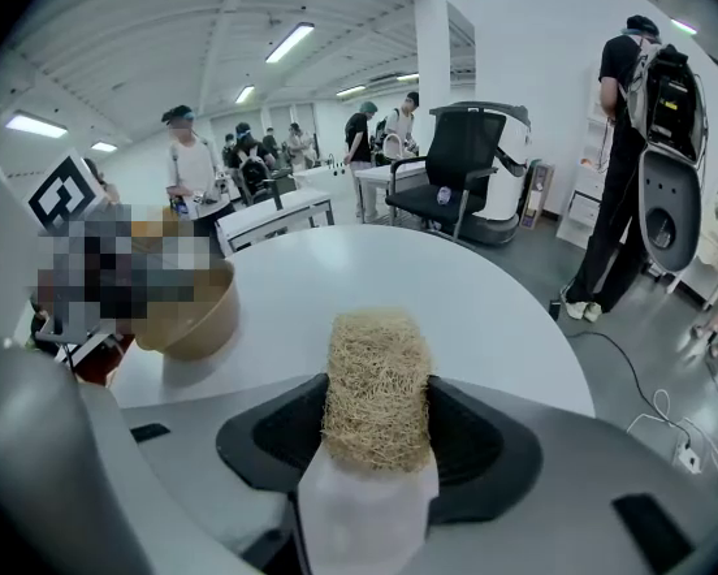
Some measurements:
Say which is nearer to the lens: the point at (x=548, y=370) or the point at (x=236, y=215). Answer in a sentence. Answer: The point at (x=548, y=370) is nearer the lens.
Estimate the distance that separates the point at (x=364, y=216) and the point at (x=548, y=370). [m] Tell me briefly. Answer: Just about 2.26 meters.
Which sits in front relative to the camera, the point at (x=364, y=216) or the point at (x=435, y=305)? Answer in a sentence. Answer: I'd say the point at (x=435, y=305).
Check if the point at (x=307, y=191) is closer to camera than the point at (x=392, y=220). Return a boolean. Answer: true
